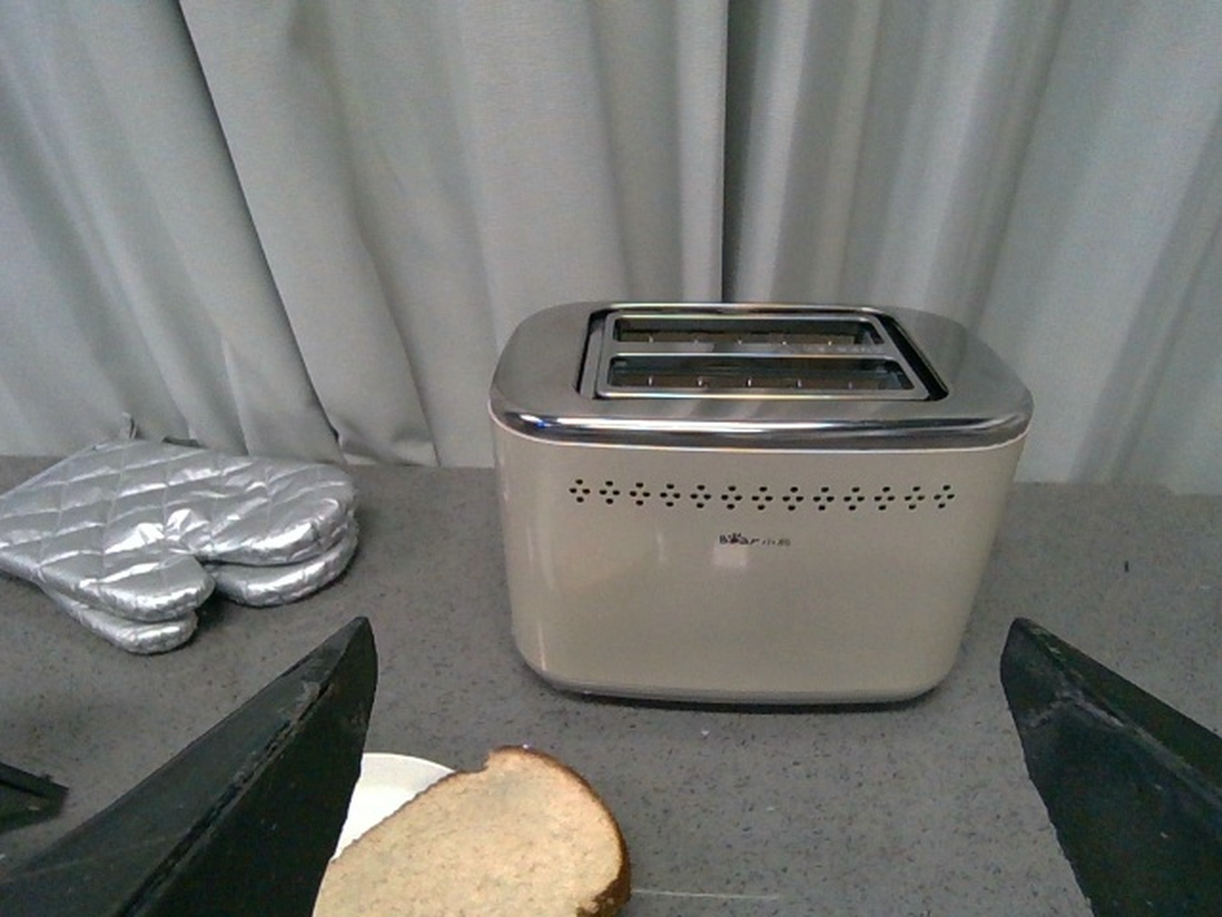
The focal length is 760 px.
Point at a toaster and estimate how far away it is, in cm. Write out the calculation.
Pixel: (753, 495)
Edges: (499, 500), (1003, 506)
Size in the image = sqrt((1003 - 499)**2 + (506 - 500)**2) = 504 px
Physical size ~ 23.4 cm
Depth = focal length * physical size / size in the image = 760 * 23.4 / 504 = 35.3 cm
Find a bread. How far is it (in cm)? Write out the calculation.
Pixel: (516, 839)
Edges: (369, 831), (619, 831)
Size in the image = 619 - 369 = 250 px
Physical size ~ 11.1 cm
Depth = focal length * physical size / size in the image = 760 * 11.1 / 250 = 33.7 cm
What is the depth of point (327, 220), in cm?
51.9
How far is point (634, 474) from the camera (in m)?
0.332
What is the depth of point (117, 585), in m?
0.455
